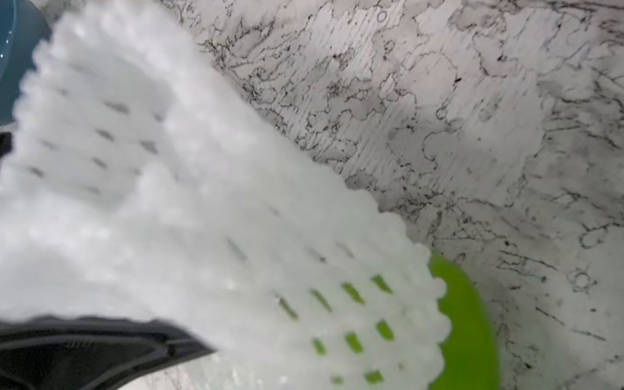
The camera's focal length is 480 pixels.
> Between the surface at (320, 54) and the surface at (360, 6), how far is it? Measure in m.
0.030 m
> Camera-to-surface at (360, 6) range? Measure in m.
0.241 m
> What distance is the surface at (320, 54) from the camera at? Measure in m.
0.251 m
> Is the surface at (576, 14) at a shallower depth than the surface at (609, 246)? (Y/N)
N
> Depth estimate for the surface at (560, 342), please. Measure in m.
0.153 m
